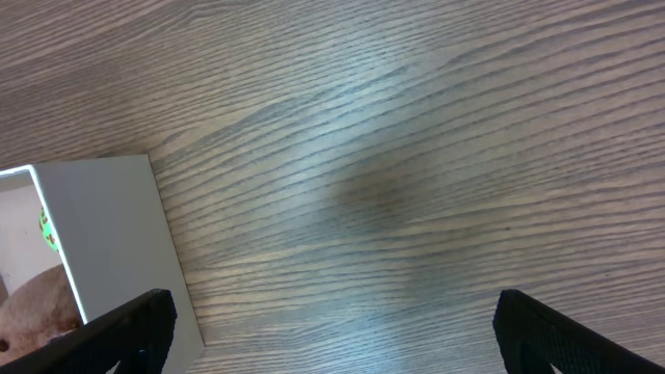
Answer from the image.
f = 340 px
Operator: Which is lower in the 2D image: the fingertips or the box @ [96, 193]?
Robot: the fingertips
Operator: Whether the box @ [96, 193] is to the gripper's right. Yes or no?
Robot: no
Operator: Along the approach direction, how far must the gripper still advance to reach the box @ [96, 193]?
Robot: ~0.130 meters
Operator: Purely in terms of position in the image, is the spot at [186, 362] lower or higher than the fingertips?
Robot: lower
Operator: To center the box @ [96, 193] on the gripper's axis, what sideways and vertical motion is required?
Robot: 0.158 meters left / 0.027 meters down
